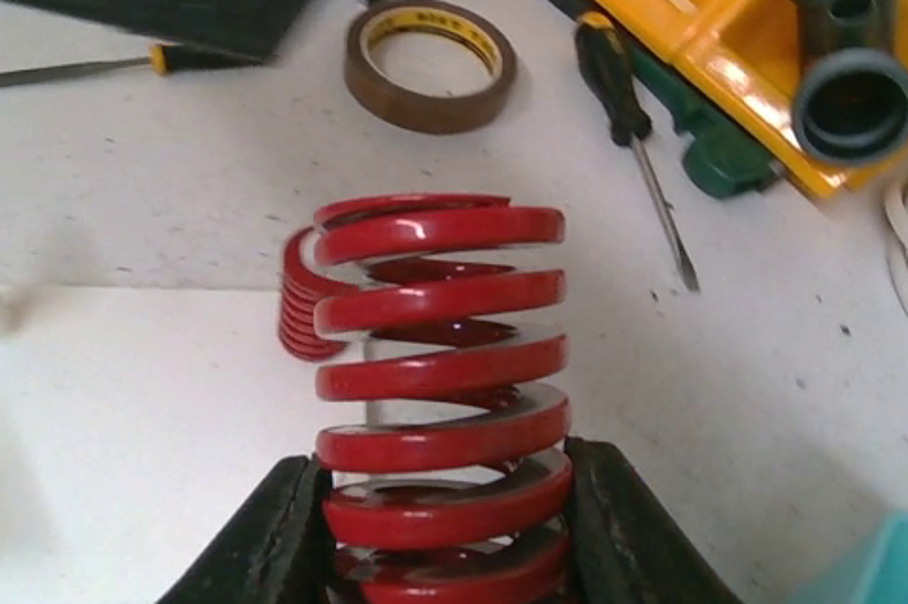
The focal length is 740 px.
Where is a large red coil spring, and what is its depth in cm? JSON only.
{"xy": [437, 552], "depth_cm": 7.9}
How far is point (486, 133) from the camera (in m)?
0.409
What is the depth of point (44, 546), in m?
0.238
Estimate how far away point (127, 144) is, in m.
0.355
